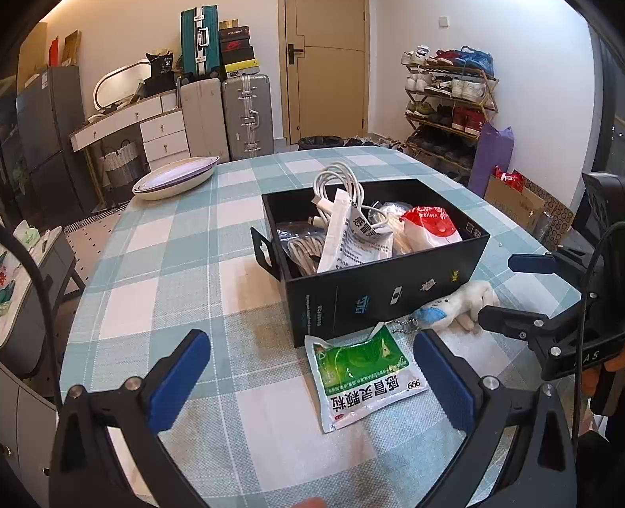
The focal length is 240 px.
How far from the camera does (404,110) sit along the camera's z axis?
1845 mm

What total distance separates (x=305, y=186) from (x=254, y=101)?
4.941ft

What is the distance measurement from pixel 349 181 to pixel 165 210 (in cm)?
33.1

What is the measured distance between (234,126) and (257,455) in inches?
73.55

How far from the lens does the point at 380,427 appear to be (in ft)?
0.414

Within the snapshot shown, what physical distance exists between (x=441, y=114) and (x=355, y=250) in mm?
1684

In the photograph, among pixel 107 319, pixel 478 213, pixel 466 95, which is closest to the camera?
pixel 107 319

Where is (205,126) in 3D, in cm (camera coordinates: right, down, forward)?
(-77.3, -93.5, 146.9)

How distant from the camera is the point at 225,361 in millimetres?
167

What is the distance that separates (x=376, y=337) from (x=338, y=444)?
3.18 inches

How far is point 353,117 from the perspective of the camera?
7.585 ft

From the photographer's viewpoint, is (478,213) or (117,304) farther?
(478,213)

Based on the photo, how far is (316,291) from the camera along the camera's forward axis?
0.143m

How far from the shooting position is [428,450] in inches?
4.22

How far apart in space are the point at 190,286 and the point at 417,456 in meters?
0.251

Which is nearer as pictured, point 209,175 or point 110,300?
point 110,300

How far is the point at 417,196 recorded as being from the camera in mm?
253

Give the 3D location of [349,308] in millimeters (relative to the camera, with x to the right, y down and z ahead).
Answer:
(26, 37, 164)

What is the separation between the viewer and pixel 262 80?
138.5 centimetres

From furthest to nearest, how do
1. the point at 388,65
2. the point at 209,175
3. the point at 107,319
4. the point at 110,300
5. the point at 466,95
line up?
the point at 388,65, the point at 466,95, the point at 209,175, the point at 110,300, the point at 107,319

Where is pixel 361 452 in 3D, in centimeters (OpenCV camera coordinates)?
(3.1, 12.5, 11.3)

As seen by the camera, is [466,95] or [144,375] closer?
[144,375]

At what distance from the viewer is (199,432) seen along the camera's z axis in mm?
119
